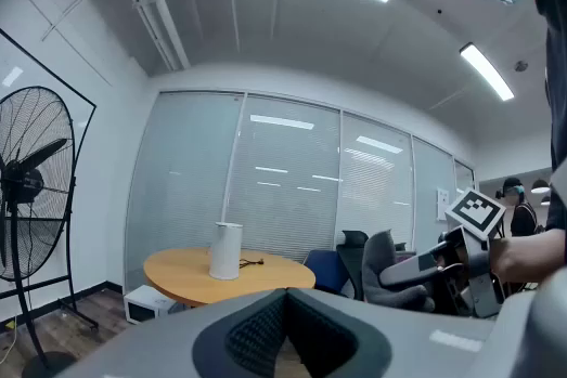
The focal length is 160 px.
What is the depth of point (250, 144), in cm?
150.7
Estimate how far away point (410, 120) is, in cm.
180.5
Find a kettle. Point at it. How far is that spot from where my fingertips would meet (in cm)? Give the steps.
Where the fingertips would meet: pixel (301, 285), depth ≈ 11.0 cm
Kettle: pixel (227, 250), depth ≈ 70.0 cm
Forward = object depth - fingertip depth = 70.0 - 11.0 = 59.0 cm
Right of the fingertips ≈ -29.1 cm
Down from the fingertips ≈ 12.8 cm
Straight-line distance = √(forward² + right² + down²) = √(59.0² + (-29.1)² + 12.8²) = 67.0 cm
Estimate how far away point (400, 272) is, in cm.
17.9
